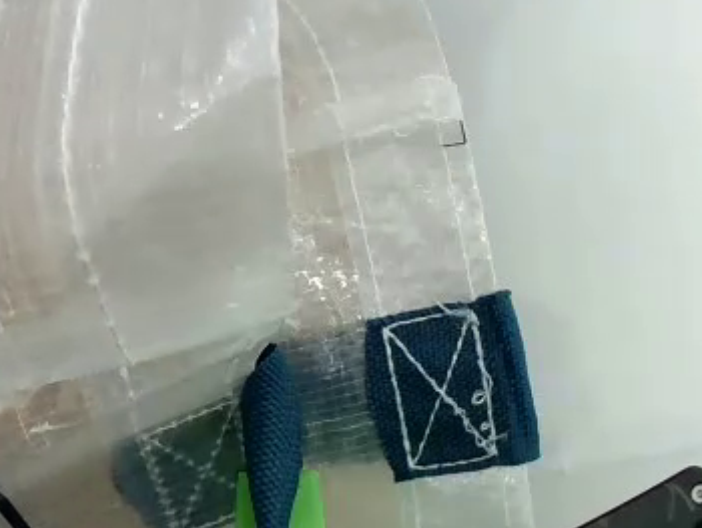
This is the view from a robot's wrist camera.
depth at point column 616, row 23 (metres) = 1.3
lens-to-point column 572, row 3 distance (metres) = 1.3
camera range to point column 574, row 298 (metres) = 1.5
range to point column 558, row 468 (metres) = 1.5
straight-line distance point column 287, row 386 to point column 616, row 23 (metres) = 1.4
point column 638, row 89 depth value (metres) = 1.3
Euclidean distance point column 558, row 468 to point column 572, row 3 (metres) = 1.0
